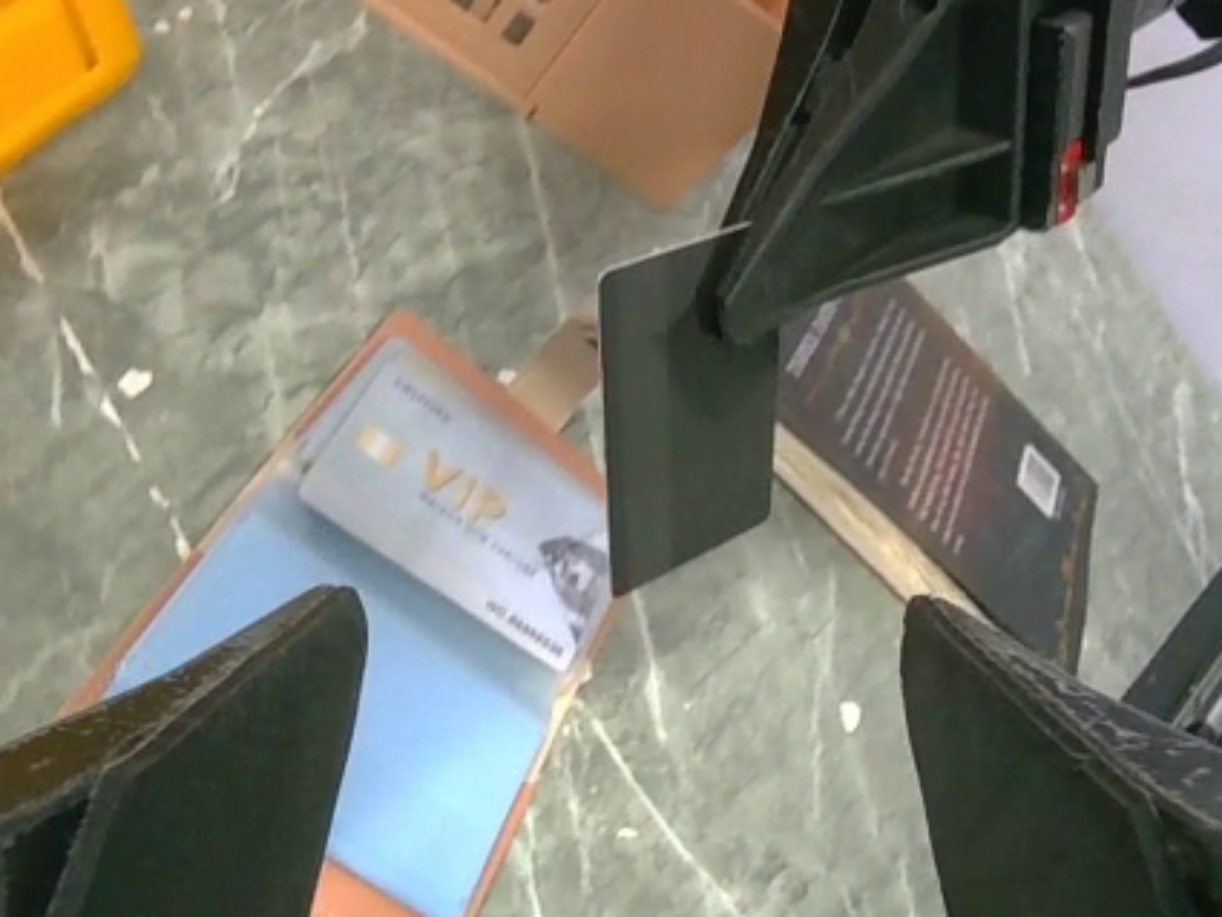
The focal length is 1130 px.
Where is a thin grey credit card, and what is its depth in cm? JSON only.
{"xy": [418, 472], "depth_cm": 30.6}
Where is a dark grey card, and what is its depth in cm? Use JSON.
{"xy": [691, 395], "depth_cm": 26.0}
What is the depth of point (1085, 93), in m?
0.256
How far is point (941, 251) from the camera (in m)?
0.267
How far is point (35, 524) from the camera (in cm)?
25.4
